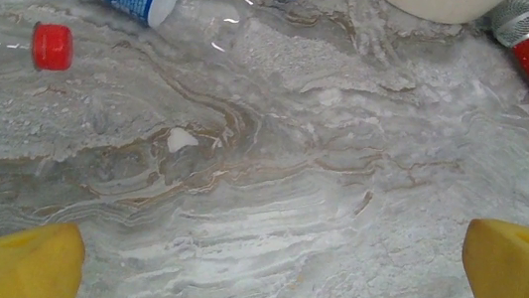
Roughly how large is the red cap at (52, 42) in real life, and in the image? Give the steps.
Actual size ≈ 2.9 cm
Edges: (50, 69), (54, 24)
Size in pixels = √((54 - 50)² + (69 - 24)²) = 45 px
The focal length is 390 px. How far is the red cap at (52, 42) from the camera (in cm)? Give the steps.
Depth = focal length · actual size / size in pixels = 390 · 2.9 / 45 = 25.1 cm
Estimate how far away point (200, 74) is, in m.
0.313
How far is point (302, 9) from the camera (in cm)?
37.6
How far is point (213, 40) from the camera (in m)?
0.315
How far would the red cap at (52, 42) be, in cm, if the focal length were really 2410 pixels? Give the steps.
Depth = focal length · actual size / size in pixels = 2410 · 2.9 / 45 = 155.3 cm
